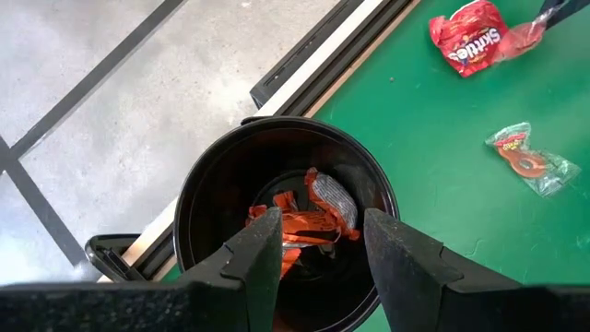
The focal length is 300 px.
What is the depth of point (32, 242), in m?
1.241
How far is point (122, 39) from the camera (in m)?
1.365
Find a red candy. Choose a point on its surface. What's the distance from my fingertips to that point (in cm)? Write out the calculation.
Where the fingertips would meet: pixel (325, 221), depth ~ 11.0 cm
Red candy: pixel (466, 35), depth ~ 30.4 cm
Forward = object depth - fingertip depth = 30.4 - 11.0 = 19.4 cm
Right of the fingertips ~ 16.3 cm
Down from the fingertips ~ -15.6 cm
Distance = sqrt(forward**2 + right**2 + down**2) = sqrt(19.4**2 + 16.3**2 + (-15.6)**2) = 29.8 cm
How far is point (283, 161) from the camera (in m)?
0.279
